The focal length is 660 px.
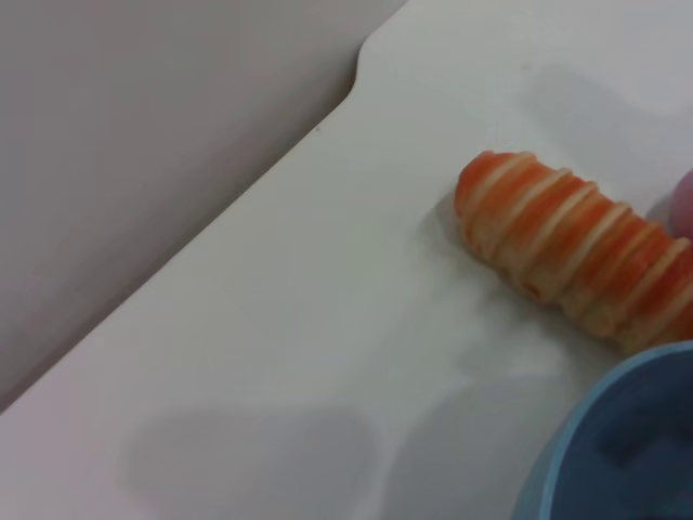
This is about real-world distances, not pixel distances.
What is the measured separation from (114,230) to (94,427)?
10.2 centimetres

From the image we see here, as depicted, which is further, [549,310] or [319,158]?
[319,158]

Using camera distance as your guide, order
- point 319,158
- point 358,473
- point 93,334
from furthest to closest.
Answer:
point 319,158 > point 93,334 > point 358,473

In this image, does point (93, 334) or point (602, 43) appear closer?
point (93, 334)

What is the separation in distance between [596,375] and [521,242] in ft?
0.231

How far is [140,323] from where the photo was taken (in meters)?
0.335

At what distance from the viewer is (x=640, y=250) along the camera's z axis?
0.298 m

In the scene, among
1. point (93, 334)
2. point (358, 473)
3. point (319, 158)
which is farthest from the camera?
point (319, 158)

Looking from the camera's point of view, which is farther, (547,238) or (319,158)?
(319,158)

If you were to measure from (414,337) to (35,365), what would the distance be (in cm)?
20.1

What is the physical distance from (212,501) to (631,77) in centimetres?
34.9

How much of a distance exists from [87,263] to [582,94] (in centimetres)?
30.7

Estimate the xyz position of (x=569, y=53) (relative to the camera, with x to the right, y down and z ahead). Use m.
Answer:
(0.149, -0.136, 0.433)

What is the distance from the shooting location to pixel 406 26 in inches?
17.92

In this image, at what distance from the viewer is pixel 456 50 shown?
0.439 metres

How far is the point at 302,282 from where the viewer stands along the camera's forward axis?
13.55 inches

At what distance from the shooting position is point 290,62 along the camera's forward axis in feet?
1.293

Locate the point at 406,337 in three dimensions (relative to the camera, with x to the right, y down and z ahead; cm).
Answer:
(3.3, 3.7, 32.4)

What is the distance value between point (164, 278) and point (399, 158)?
15.1cm

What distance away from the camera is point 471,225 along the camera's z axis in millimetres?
331

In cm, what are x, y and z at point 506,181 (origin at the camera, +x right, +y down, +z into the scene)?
(8.2, -4.0, 32.5)

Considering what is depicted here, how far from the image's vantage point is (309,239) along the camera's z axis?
1.178 feet

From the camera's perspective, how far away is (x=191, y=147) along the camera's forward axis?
36.2 cm
